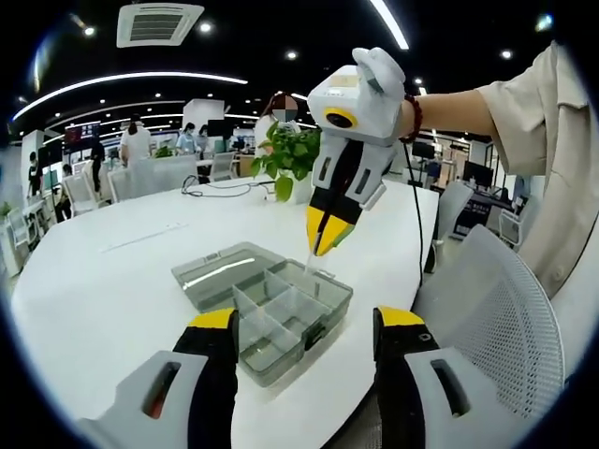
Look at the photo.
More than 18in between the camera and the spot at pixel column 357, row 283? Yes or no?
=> no
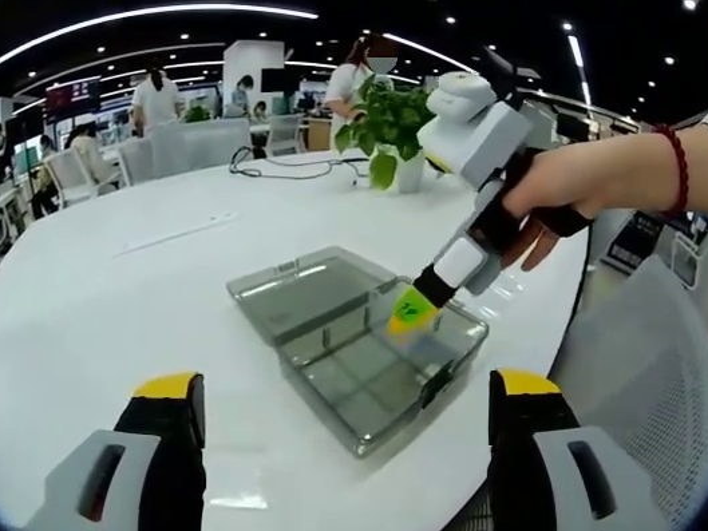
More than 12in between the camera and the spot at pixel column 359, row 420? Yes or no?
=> no
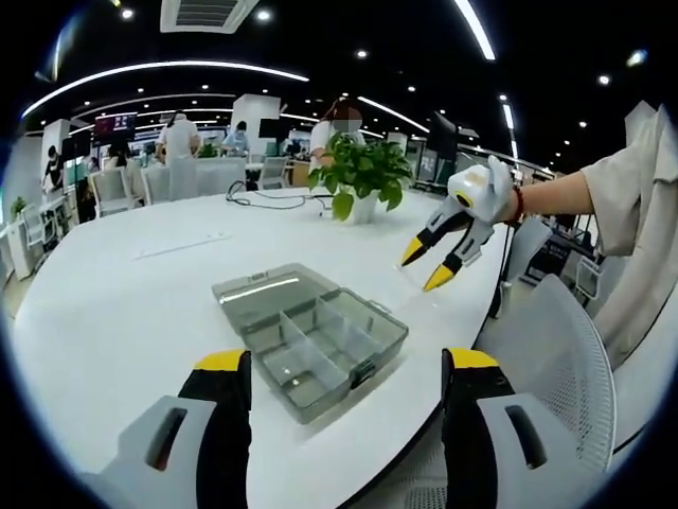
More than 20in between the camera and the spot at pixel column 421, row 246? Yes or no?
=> no
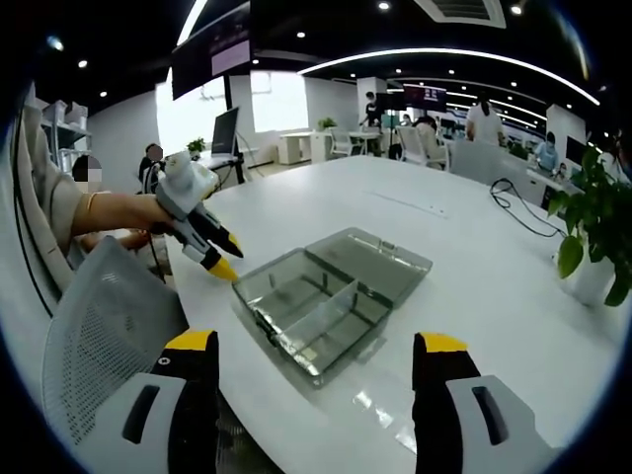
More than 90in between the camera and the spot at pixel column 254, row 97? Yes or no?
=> yes
